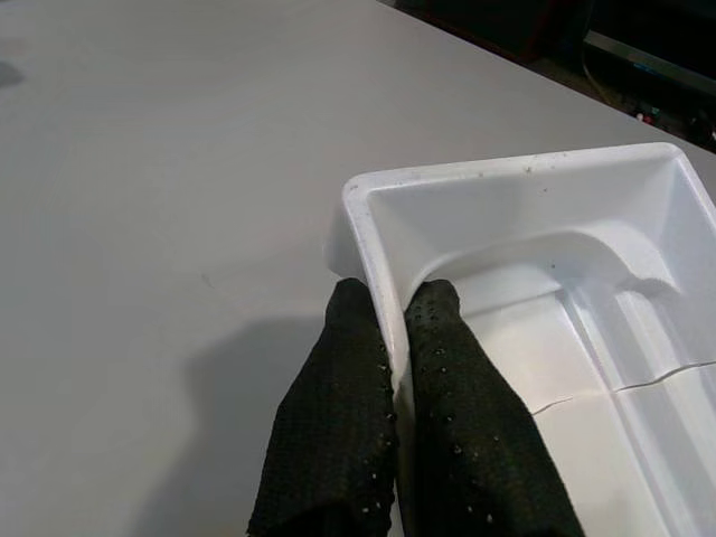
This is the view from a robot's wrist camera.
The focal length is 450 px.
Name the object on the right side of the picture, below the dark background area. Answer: a cracked white plastic tray
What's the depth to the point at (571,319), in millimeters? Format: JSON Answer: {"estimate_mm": 131}
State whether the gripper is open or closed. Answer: closed on a rim
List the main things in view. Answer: white plastic tray, dark gripper fingers, pale tabletop
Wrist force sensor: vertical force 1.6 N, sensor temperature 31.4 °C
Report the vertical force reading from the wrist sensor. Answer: The wrist sensor reads a vertical force of 1.6 N.
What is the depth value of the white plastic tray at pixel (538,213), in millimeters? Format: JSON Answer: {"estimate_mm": 108}
